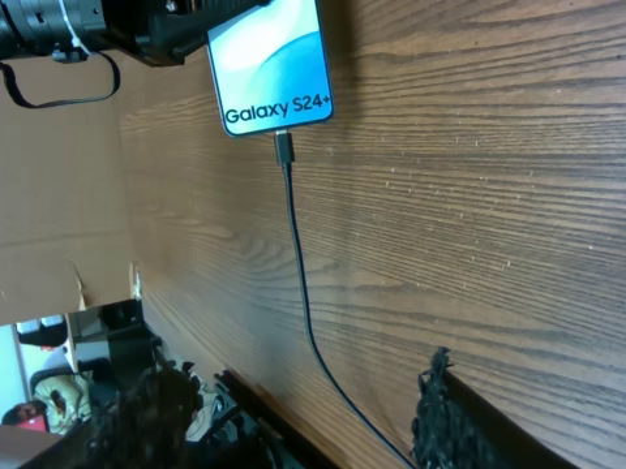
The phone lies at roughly 0.273 metres from the camera.
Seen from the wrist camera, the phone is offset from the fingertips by 0.028 metres to the left.
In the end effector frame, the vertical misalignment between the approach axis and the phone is 0.060 metres up.
